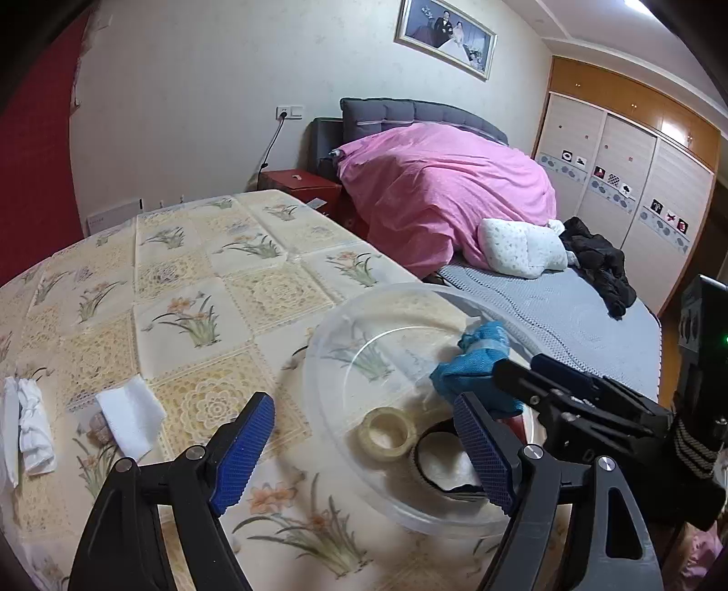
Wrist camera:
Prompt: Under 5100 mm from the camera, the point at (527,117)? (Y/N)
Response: Y

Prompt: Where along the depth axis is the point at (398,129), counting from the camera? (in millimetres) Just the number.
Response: 1368

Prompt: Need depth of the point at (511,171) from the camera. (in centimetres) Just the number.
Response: 129.2

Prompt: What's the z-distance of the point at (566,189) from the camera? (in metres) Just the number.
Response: 2.376

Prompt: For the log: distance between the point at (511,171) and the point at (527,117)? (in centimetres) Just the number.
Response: 195.7

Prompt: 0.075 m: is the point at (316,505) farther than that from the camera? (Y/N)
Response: Y

